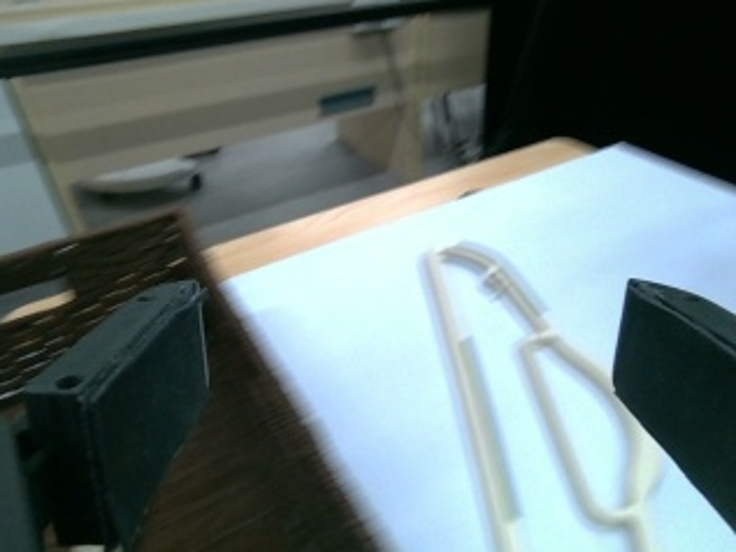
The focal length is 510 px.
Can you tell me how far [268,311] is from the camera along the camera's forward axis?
1.494 ft

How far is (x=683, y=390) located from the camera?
0.081 meters

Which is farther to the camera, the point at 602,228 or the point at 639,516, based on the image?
the point at 602,228

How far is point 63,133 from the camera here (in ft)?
4.185

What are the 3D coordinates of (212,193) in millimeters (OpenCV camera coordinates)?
(-600, -317, 1928)

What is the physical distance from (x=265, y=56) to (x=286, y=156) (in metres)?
0.750

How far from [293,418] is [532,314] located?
293 millimetres

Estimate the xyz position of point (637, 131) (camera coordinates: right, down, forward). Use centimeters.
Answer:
(68.2, -36.8, 128.3)

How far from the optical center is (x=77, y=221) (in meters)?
1.378

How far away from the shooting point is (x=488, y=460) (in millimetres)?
333

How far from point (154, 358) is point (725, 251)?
59.9 cm

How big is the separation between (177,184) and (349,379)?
182.3 centimetres

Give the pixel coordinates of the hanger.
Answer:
[472, 381]

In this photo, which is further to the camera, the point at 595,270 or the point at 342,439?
the point at 595,270

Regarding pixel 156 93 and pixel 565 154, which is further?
pixel 156 93

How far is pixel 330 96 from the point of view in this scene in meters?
1.623

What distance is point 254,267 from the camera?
541 millimetres

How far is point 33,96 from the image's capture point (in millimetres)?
1200
